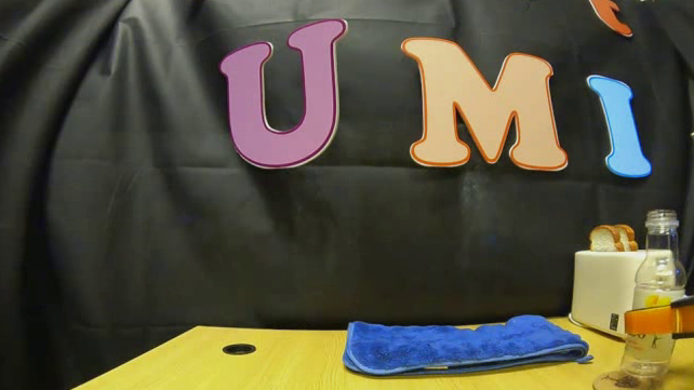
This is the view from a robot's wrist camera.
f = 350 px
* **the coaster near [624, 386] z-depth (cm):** 23.0
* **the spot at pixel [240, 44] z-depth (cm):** 68.6
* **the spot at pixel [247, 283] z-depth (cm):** 62.7
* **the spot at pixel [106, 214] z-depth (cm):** 57.7
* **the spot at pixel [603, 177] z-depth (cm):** 60.9
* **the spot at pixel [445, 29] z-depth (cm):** 67.2
